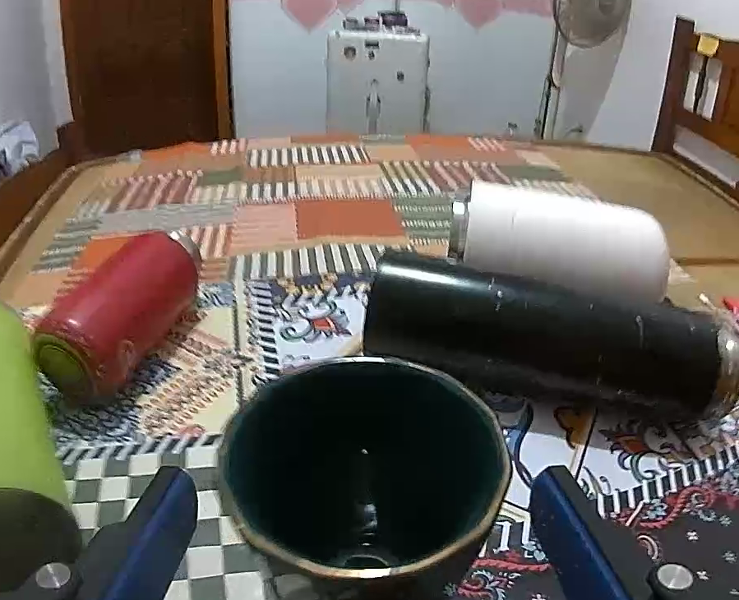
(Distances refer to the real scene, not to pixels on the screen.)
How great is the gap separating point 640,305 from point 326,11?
2038 mm

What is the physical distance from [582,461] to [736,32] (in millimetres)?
1635

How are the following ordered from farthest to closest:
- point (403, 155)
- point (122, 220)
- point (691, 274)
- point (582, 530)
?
point (403, 155) > point (122, 220) > point (691, 274) > point (582, 530)

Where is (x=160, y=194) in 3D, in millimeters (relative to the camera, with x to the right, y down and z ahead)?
(-439, -229, 991)

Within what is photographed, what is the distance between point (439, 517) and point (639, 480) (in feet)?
0.43

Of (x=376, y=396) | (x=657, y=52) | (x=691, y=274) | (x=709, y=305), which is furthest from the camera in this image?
(x=657, y=52)

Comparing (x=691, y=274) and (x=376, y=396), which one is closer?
(x=376, y=396)

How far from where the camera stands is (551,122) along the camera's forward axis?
208.2 cm

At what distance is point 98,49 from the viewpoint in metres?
2.17

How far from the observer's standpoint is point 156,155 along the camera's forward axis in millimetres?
1222

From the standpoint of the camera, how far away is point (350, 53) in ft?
5.36

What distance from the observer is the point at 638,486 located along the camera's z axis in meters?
0.21

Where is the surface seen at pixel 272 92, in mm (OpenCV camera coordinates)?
(-408, -889, 2003)

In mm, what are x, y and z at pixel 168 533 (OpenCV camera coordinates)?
(-41, 47, 90)

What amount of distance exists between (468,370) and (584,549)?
0.17 metres

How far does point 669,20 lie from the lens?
1.38m

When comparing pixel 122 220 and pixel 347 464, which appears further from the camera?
pixel 122 220

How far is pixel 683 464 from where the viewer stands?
0.22 metres

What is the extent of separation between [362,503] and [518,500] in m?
0.08

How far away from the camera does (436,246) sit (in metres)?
0.81

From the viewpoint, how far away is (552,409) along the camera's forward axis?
0.26 meters

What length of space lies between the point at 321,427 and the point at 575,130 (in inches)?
91.63

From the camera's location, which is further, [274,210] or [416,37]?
[416,37]
